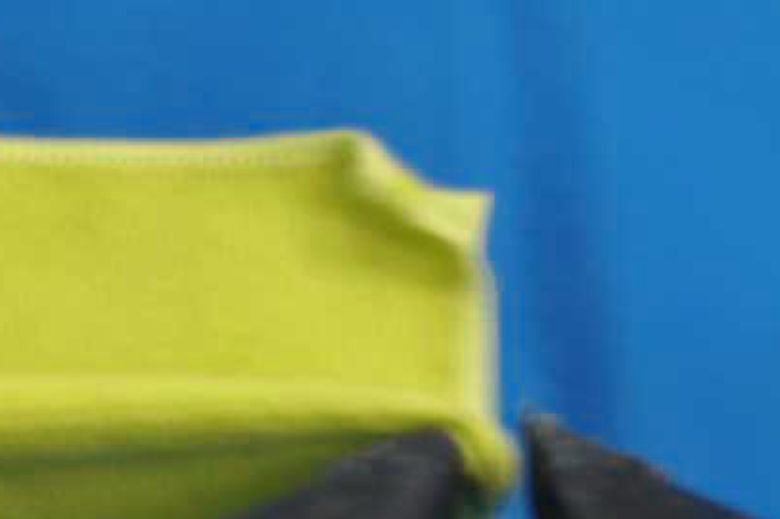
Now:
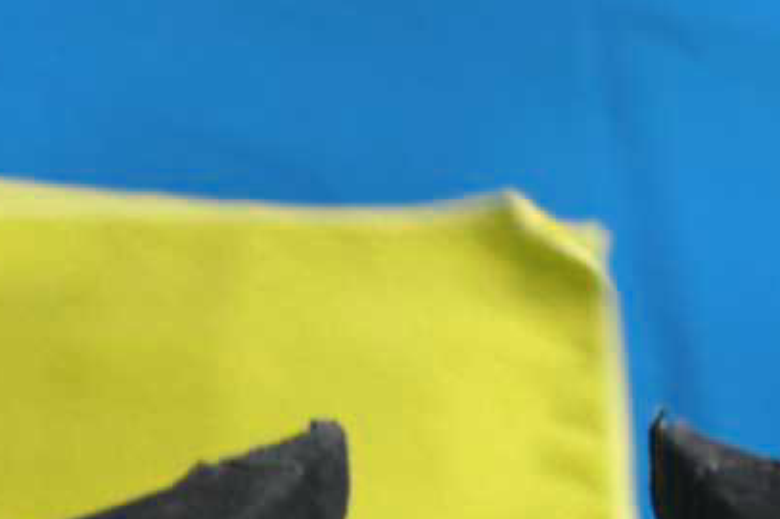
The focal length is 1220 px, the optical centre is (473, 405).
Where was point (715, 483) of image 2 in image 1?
on the gripper
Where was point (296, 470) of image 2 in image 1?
on the gripper
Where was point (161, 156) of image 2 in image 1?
out of view
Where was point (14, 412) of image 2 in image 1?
out of view
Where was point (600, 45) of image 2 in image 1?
out of view
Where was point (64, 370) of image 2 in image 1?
out of view
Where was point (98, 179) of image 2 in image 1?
out of view
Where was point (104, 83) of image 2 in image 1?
out of view
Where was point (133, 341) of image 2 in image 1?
out of view
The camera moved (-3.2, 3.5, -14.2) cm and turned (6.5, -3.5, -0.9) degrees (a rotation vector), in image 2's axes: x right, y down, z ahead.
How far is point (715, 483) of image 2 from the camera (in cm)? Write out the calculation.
In image 1: it moves with the camera, so can't triangulate
Estimated depth ≈ 12.2 cm
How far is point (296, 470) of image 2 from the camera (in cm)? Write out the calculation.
In image 1: it moves with the camera, so can't triangulate
Estimated depth ≈ 12.4 cm
